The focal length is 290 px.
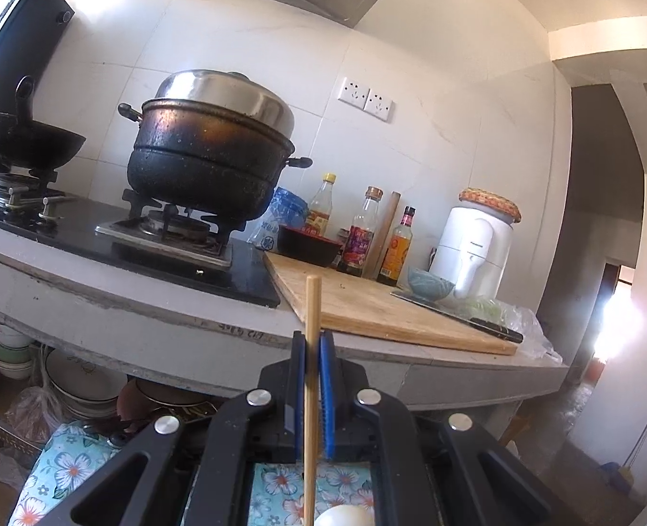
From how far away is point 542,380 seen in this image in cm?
46.1

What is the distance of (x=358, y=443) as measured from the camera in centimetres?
6.6

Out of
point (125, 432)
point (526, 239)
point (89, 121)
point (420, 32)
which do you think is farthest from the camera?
point (526, 239)

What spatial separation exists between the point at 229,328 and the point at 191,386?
0.236 feet

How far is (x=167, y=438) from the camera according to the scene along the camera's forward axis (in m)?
0.058

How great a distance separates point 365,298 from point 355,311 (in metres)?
0.103

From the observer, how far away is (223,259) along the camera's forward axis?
397 millimetres

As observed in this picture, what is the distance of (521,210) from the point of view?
3.607 feet

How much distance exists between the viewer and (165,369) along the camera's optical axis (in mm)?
226

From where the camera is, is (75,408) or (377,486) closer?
(377,486)

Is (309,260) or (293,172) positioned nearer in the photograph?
(309,260)

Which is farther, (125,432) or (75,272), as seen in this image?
(125,432)

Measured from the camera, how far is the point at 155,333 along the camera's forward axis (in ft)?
0.715

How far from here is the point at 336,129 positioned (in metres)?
0.790

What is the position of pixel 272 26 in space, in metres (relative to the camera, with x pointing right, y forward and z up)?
(-0.142, 0.667, 0.721)

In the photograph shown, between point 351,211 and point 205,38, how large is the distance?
0.694 meters

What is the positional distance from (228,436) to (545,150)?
5.556 feet

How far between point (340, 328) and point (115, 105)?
33.18 inches

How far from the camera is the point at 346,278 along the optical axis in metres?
0.589

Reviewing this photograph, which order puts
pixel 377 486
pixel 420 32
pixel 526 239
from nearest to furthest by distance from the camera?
pixel 377 486 → pixel 420 32 → pixel 526 239

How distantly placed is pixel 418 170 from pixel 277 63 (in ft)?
1.809

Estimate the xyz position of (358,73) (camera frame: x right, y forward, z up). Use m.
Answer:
(0.117, 0.772, 0.588)

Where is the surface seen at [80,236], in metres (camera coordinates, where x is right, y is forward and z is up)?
(-0.302, 0.273, 0.036)
